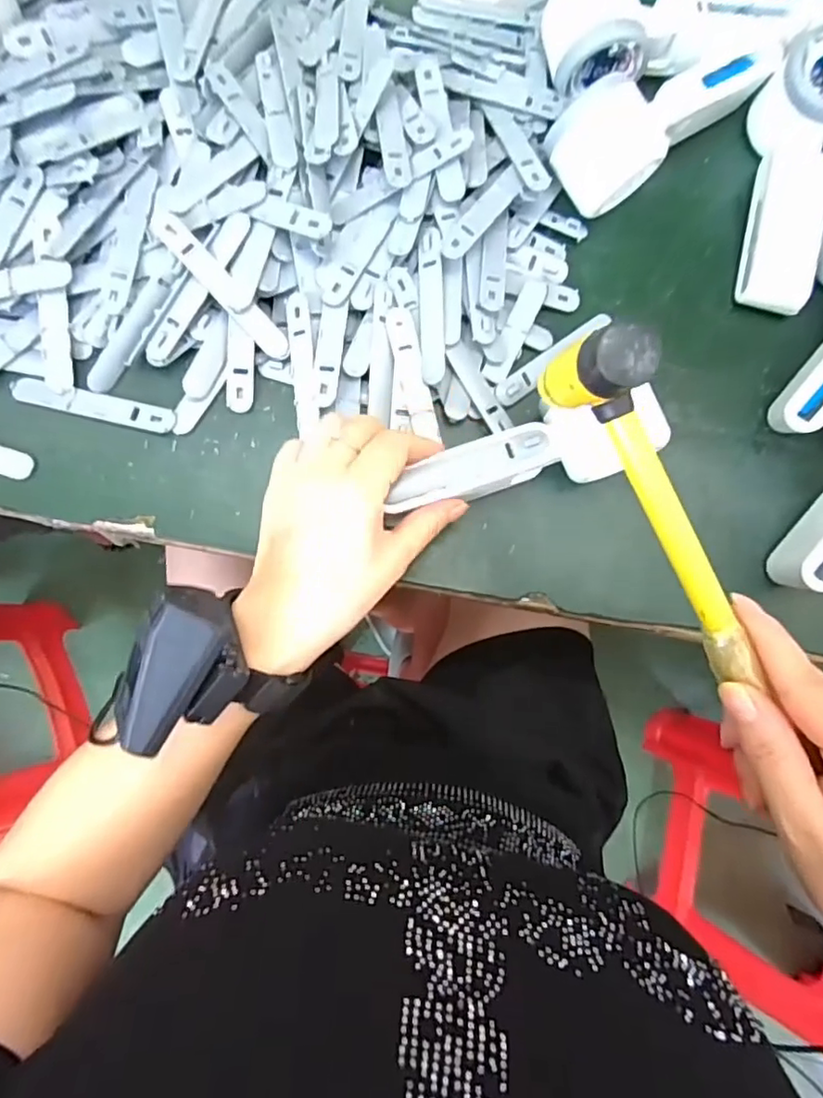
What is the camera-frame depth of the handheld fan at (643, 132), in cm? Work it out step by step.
Edges: (575, 208), (776, 45)
Physical size across the view ~ 16.5 cm
Apparent size = sqrt((776 - 575)**2 + (208 - 45)**2) = 259 px
Focal length ~ 590 px
Depth = focal length * physical size / apparent size = 590 * 16.5 / 259 = 37.6 cm
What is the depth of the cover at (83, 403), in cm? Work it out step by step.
Edges: (11, 386), (175, 425)
Physical size across the view ~ 9.7 cm
Apparent size = sqrt((175 - 11)**2 + (425 - 386)**2) = 169 px
Depth = focal length * physical size / apparent size = 590 * 9.7 / 169 = 33.9 cm
